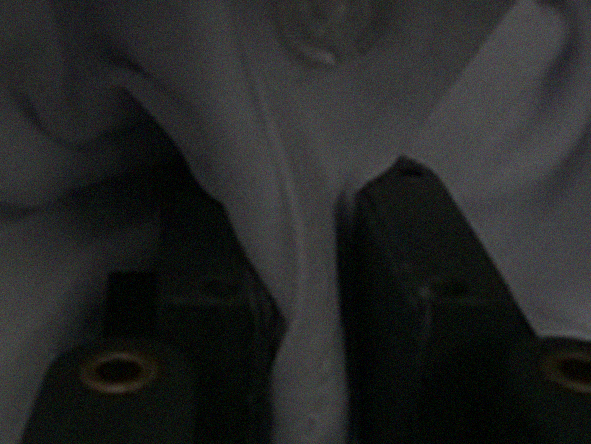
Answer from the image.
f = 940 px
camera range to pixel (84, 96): 3.6 inches
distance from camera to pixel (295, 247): 3.5 inches
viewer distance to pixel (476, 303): 3.1 inches
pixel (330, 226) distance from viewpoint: 3.6 inches
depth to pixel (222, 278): 3.2 inches
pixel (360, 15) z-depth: 3.6 inches
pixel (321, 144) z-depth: 3.6 inches
